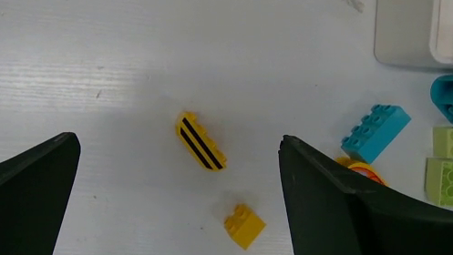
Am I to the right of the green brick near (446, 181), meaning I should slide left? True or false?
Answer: False.
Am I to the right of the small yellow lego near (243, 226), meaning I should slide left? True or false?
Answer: False.
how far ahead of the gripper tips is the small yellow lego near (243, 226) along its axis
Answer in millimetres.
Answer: Counting only the direction the gripper points, the small yellow lego near (243, 226) is ahead of the jaw tips by 41 mm.
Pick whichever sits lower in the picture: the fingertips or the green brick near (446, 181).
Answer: The green brick near (446, 181) is lower in the picture.
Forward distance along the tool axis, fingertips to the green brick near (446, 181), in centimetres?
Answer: The fingertips would draw level with the green brick near (446, 181) after a forward move of 9.2 cm.
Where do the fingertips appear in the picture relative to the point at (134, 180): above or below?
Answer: The fingertips appear above the point at (134, 180) in the picture.
